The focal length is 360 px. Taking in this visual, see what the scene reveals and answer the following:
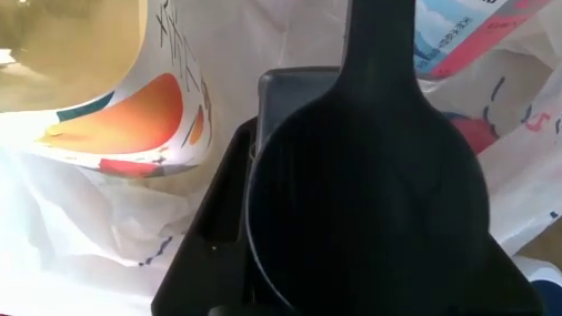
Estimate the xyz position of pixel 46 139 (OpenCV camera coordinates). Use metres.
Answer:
(-0.062, -0.005, 0.096)

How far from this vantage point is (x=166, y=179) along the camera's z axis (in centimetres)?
19.0

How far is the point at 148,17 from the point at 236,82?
127mm

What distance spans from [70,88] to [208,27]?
146mm

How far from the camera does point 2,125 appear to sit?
3.30 inches

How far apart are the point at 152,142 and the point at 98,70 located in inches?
1.86

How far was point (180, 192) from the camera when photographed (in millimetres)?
200

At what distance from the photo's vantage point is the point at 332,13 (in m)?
0.217

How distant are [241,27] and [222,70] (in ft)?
0.094

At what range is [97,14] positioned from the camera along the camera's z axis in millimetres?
75

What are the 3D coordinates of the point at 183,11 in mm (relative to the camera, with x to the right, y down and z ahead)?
(-57, -86, 209)

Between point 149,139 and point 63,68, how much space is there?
46 mm

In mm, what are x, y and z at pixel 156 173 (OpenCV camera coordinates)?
(-61, 7, 177)

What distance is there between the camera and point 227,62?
0.694 ft

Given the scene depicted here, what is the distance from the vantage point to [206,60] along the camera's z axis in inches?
8.29

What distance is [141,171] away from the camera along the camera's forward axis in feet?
0.531

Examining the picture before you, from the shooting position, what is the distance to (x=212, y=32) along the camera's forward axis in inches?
8.32
